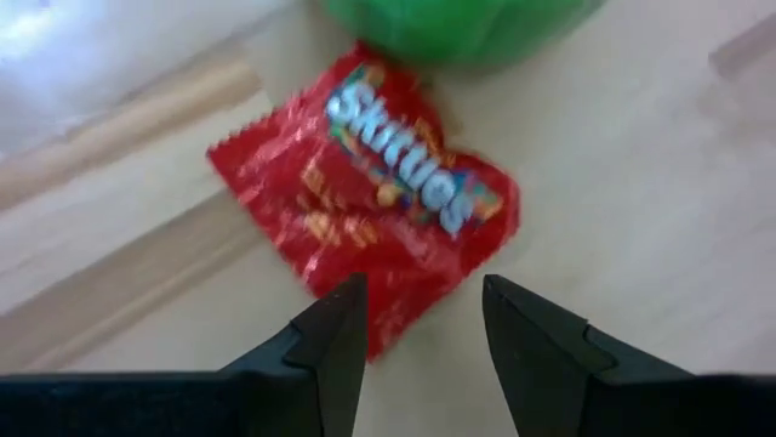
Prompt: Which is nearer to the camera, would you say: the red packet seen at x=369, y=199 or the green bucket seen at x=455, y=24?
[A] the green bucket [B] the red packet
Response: A

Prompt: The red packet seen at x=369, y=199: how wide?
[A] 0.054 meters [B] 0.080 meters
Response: B

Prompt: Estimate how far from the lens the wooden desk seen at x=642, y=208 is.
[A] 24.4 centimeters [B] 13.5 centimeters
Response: B

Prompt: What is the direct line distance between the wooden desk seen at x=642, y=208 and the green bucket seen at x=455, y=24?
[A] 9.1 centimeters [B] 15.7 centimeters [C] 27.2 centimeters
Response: A

